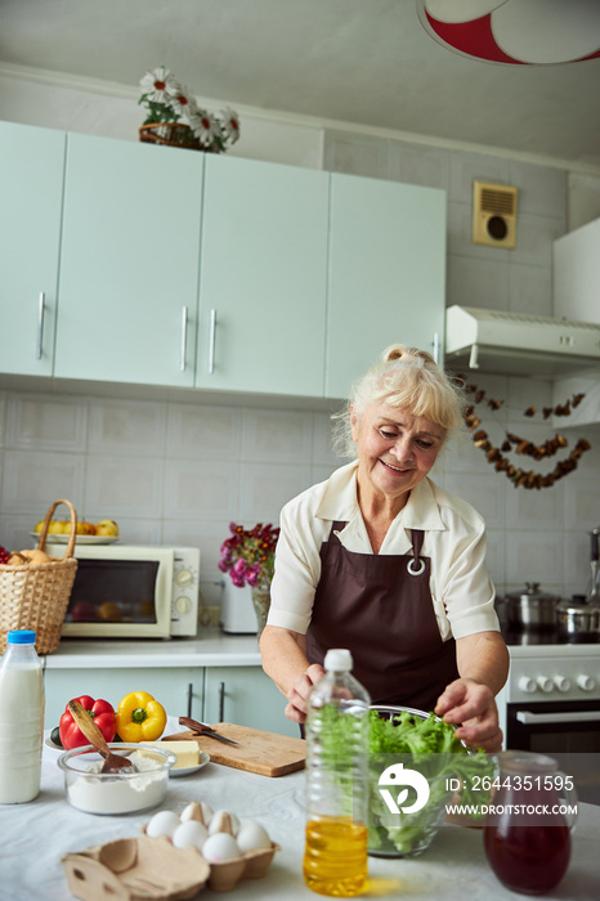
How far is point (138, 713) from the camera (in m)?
1.390
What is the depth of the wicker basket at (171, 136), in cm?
256.6
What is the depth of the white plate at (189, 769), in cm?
122.3
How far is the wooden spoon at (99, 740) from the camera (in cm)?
115.8
